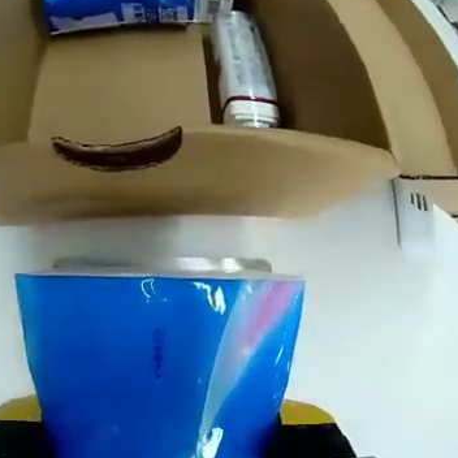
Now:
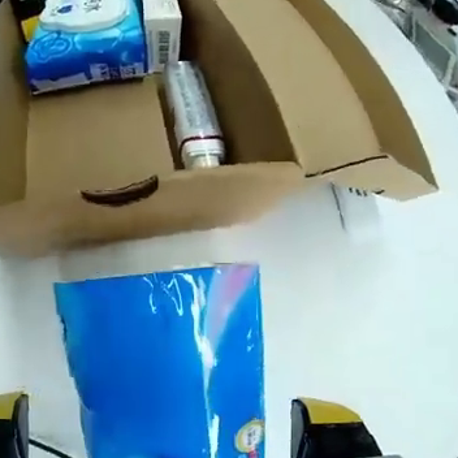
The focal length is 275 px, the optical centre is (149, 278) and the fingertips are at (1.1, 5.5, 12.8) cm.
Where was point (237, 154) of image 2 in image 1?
[297, 126]
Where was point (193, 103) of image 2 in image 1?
[244, 58]
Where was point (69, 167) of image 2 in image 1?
[79, 119]
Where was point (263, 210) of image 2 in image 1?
[326, 204]
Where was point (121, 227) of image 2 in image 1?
[128, 198]
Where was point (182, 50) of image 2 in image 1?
out of view
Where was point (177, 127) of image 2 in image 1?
[221, 84]
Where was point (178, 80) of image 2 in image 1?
[229, 30]
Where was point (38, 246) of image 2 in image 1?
[18, 212]
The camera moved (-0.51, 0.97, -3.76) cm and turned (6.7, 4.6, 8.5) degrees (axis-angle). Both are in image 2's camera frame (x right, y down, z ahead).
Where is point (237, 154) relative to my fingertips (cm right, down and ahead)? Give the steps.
In image 1: (297, 126)
Lens distortion: too large to triangulate
Depth by eye ≈ 14.8 cm
Right of the camera ≈ 5.3 cm
Down from the camera ≈ -7.5 cm
From the fingertips = (right, down, depth) − fingertips = (5.3, -7.5, 14.8) − (1.1, 5.5, 12.8) = (4.2, -13.0, 2.0) cm
Would closing now pinch that exact spot? no
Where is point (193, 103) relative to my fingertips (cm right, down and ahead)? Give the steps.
In image 1: (244, 58)
Lens distortion: too large to triangulate
Depth by eye ≈ 15.5 cm
Right of the camera ≈ 2.9 cm
Down from the camera ≈ -11.7 cm
From the fingertips = (right, down, depth) − fingertips = (2.9, -11.7, 15.5) − (1.1, 5.5, 12.8) = (1.8, -17.2, 2.7) cm
Would closing now pinch that exact spot? no
